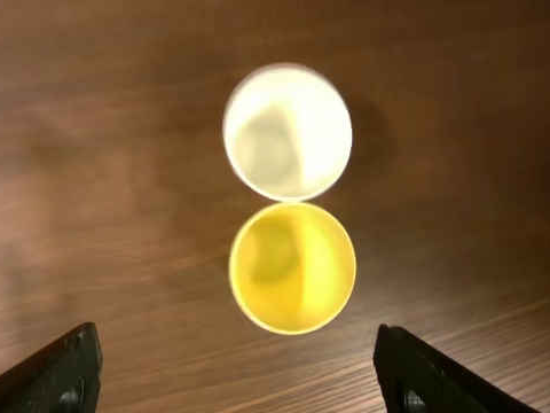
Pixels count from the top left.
### In this image, is the yellow cup at (292, 254) less than 30 centimetres from the tips of the fingers?
A) Yes
B) No
A) Yes

